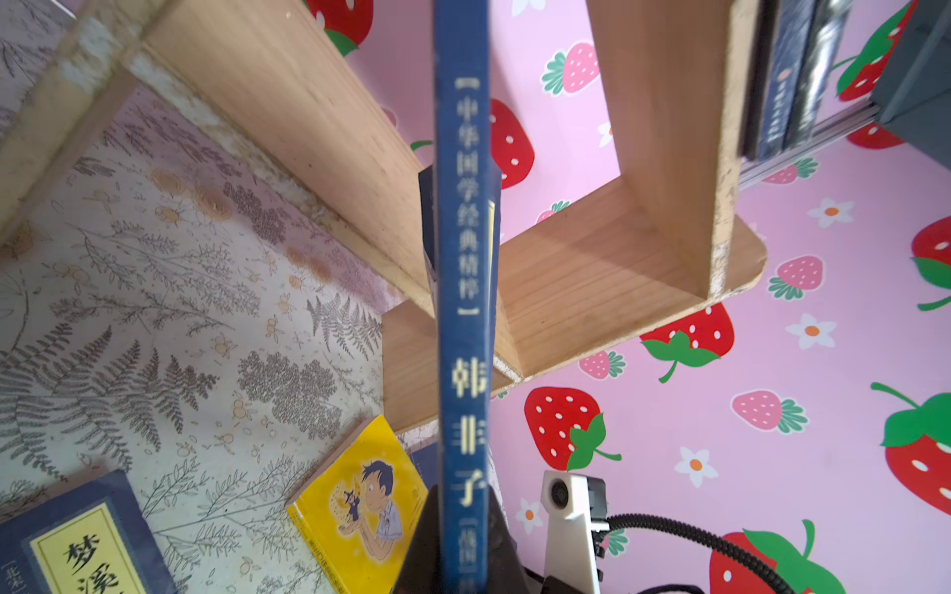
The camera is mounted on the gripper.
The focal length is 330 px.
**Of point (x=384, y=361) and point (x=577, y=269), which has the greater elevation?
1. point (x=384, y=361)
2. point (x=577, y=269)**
2

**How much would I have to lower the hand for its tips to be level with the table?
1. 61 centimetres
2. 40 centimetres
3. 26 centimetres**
3

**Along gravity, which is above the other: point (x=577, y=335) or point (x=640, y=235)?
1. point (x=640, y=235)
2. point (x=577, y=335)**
1

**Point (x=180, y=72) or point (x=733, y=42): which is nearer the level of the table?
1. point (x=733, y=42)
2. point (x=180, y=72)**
2

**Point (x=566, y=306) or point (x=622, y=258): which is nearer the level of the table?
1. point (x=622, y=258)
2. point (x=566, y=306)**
2

